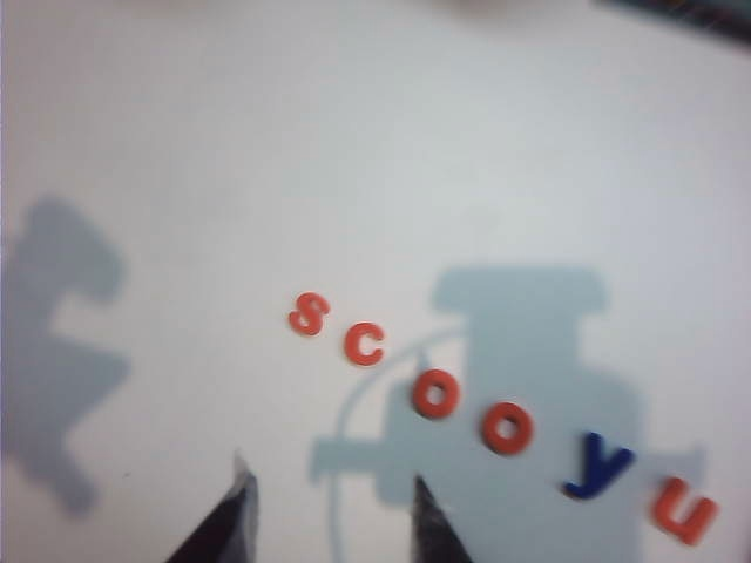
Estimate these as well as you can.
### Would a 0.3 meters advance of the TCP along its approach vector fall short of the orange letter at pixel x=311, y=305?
no

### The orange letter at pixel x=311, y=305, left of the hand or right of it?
left

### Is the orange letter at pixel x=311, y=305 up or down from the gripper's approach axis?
down

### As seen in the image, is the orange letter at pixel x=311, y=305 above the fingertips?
yes

